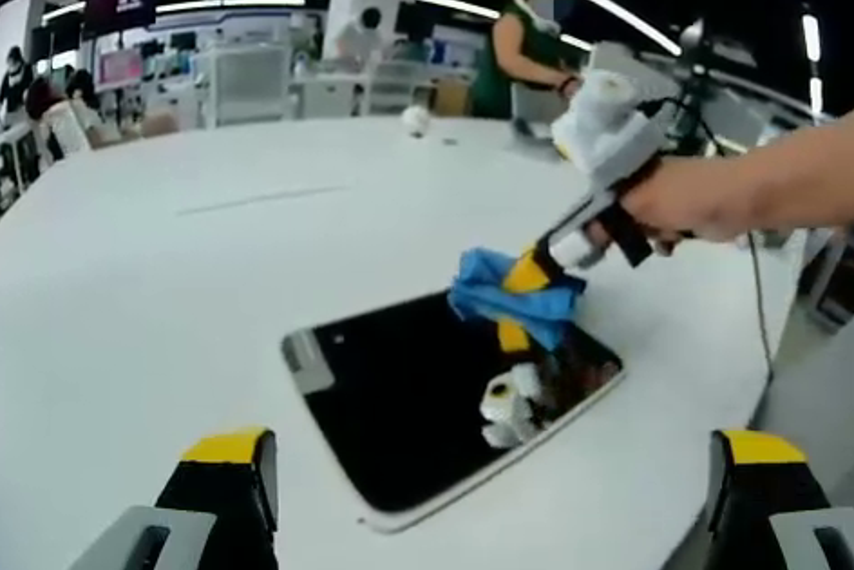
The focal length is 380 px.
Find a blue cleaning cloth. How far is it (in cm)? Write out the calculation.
Pixel: (543, 312)
Edges: (458, 276), (572, 317)
Span in pixels = √((572 − 458)² + (317 − 276)²) = 121 px
Physical span ≈ 10.6 cm
Depth = focal length × physical span ÷ span in pixels = 380 × 10.6 ÷ 121 = 33.3 cm
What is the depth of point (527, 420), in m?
0.233
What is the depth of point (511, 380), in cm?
26.3
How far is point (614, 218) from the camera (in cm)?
26.8
